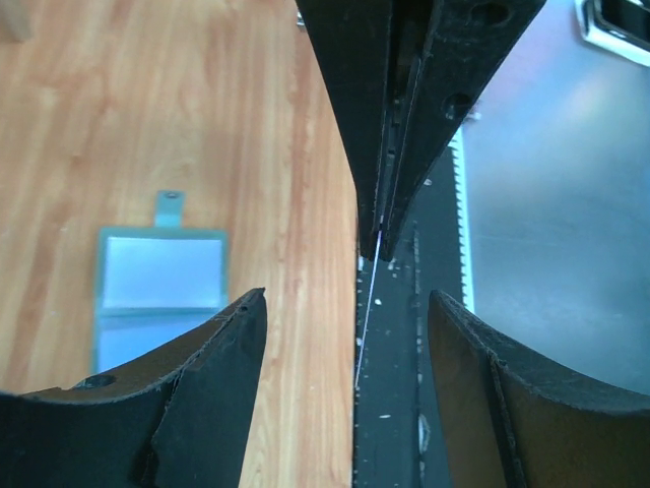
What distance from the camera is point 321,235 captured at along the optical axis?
43.7 centimetres

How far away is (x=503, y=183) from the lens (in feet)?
1.711

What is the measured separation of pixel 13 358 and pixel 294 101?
34.0 centimetres

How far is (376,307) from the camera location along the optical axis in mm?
427

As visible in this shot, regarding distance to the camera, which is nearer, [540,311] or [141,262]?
[141,262]

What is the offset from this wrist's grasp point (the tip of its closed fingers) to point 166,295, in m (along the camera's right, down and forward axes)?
(-0.139, 0.024, 0.224)

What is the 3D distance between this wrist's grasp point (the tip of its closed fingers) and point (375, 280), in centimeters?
29.0

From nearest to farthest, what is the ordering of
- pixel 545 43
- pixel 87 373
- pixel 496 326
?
pixel 87 373, pixel 496 326, pixel 545 43

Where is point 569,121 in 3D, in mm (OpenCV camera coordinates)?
(341, -171, 592)

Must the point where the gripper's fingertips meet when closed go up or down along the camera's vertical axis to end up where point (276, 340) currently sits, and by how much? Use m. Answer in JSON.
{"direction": "down", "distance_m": 0.067}

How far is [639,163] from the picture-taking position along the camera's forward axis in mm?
611

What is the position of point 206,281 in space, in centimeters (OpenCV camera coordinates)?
(-10.2, 3.2, 38.5)

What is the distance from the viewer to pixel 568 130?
58.6 centimetres

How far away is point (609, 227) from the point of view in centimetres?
55.4

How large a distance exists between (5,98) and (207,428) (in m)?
0.429

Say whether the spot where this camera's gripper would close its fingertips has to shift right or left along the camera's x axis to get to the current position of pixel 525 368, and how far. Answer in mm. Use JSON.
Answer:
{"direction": "right", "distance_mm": 31}

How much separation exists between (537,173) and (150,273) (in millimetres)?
464

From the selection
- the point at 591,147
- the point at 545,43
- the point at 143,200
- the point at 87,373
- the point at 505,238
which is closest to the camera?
the point at 87,373

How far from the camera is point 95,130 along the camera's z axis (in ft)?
1.332

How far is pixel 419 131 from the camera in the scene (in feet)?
0.426

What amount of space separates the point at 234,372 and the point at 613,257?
585 millimetres

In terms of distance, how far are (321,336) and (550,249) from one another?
305 millimetres

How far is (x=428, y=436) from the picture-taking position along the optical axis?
39.6 centimetres

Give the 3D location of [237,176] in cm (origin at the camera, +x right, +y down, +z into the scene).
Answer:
(-8.4, -6.5, 43.1)

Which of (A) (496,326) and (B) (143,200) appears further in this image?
(A) (496,326)

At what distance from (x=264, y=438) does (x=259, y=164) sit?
25.3cm
